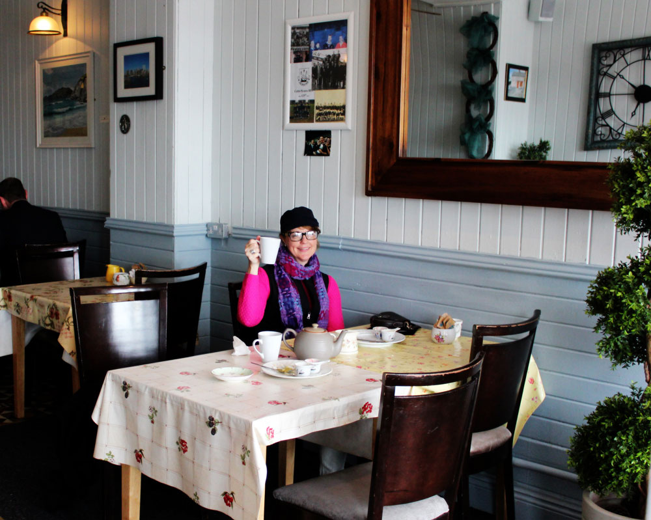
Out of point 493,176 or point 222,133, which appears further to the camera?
point 222,133

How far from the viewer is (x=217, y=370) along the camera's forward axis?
2176 mm

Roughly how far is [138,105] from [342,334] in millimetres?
2329

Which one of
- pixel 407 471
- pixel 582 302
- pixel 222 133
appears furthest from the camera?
pixel 222 133

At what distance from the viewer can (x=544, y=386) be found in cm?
284

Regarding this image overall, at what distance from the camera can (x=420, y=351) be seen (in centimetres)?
265

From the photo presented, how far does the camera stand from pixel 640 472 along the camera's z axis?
1995 millimetres

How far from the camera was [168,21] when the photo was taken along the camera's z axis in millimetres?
3838

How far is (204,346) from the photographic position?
4.16 m

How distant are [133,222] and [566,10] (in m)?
2.67

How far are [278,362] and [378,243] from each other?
115cm

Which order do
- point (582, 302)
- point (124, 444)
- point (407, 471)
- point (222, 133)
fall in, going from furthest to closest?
point (222, 133) > point (582, 302) > point (124, 444) > point (407, 471)

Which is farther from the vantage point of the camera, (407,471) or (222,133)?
(222,133)

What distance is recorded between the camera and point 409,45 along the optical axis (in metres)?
3.11

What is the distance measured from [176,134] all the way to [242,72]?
50 centimetres

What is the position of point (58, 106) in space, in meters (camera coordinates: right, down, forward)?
(-1.99, -1.15, 5.17)

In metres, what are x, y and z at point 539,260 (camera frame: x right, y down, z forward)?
(0.87, 0.00, 2.79)

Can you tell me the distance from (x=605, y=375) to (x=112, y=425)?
1816 millimetres

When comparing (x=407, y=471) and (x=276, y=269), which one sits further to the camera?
(x=276, y=269)

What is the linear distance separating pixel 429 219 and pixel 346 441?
3.58 ft

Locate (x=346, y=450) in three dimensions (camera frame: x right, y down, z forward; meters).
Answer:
(0.08, 0.72, 2.59)

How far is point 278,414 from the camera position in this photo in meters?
1.84

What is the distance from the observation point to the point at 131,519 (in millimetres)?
2209
